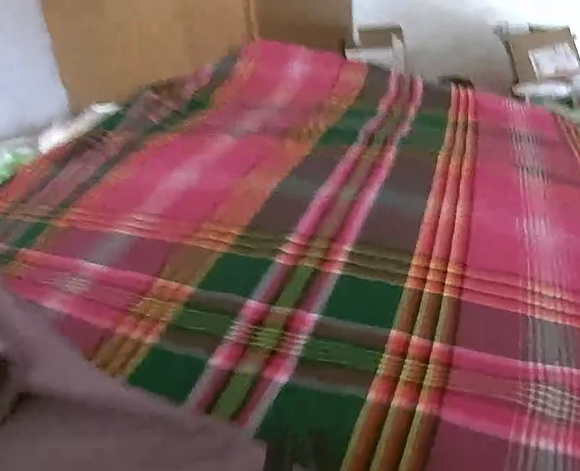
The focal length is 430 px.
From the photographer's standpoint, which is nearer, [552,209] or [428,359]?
[428,359]

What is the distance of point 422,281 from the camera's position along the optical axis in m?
0.21

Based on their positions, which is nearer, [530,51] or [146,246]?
[146,246]

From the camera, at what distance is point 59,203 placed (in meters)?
0.35

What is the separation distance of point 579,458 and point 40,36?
64.38 inches

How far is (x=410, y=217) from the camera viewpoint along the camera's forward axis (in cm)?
26.4

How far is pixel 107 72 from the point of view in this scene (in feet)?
3.90

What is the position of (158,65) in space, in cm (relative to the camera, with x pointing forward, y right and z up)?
(108.1, -35.2, 47.9)

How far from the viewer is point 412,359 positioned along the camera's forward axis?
17.4 cm

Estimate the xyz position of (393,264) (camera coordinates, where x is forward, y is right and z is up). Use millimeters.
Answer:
(228, 55, -15)

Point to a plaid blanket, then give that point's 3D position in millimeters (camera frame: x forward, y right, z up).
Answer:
(482, 291), at (204, 99, -26)

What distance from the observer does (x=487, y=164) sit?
32.0cm

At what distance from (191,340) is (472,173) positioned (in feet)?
0.78

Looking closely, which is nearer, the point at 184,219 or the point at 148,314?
the point at 148,314

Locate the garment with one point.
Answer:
[41,460]

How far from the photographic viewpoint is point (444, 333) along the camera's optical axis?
0.18 meters

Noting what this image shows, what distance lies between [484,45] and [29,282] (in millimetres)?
1339

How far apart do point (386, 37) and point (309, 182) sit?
114.0 centimetres

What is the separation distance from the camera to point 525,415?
14.3cm
